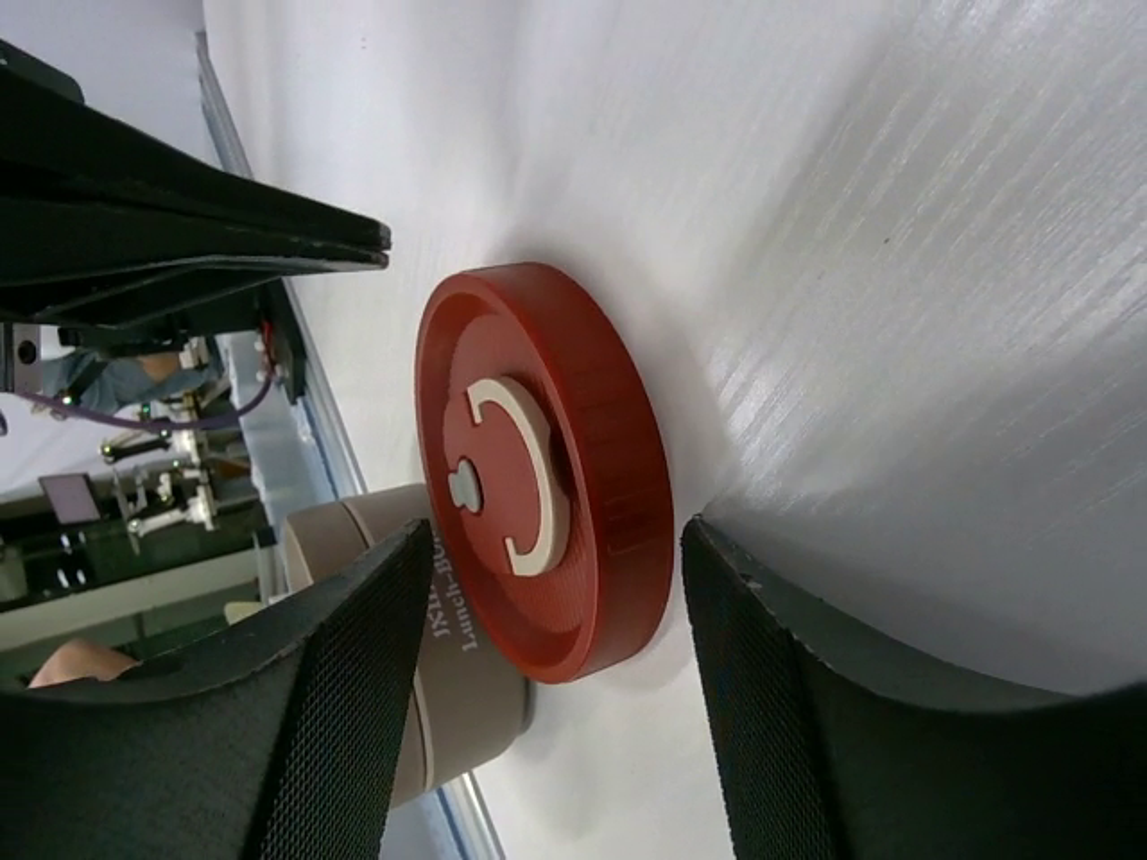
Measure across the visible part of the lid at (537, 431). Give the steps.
Real span: about 10.2 cm
Endpoints: (501, 265), (590, 675)
Span in pixels = sqrt((590 - 501)^2 + (675 - 265)^2) = 420 px
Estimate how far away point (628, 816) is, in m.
0.207
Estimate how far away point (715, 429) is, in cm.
13.6
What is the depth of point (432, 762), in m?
0.239
